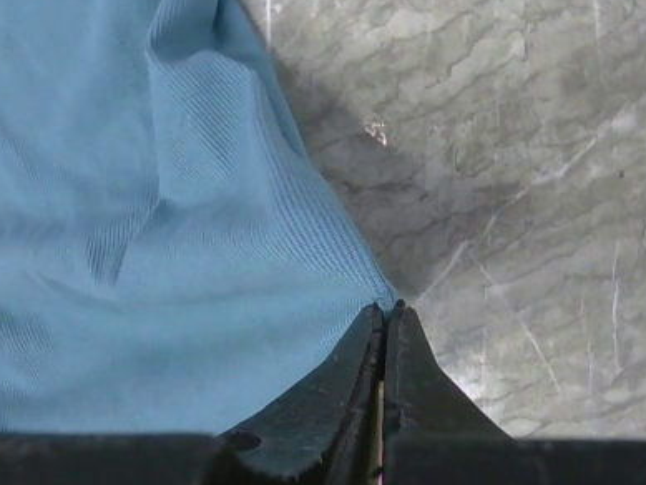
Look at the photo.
Query: what's the real distance the point at <520, 230> to the point at <298, 319>
Answer in inches. Roughly is fine. Tell me briefly.
Result: That's roughly 3 inches.
Query: Guess how far the point at <396, 374> is from the lens. Answer in inches. Roughly is fine. Tell me briefly.
Result: Around 4 inches.
Query: the depth at the point at <298, 319> in inches? Roughly is fine. Tell me briefly.
Result: Close to 9 inches.
Query: Which is farther away in this picture, the point at <445, 40> or the point at <90, 367>? Tell me briefly.
Result: My answer is the point at <90, 367>.
Query: Distance, the point at <445, 40> to the point at <90, 367> in inches? Roughly is fine. Tell me briefly.
Result: Just about 8 inches.
Query: Estimate depth: the point at <582, 268>. Answer in inches. Roughly is fine. Tell me briefly.
Result: I'd say 9 inches.
Query: Can you tell if the point at <520, 230> is more than 20 inches away from the camera?
Result: no
Query: depth of the point at <327, 163>
Answer in inches. Roughly is fine. Tell me briefly.
Result: Maybe 10 inches.
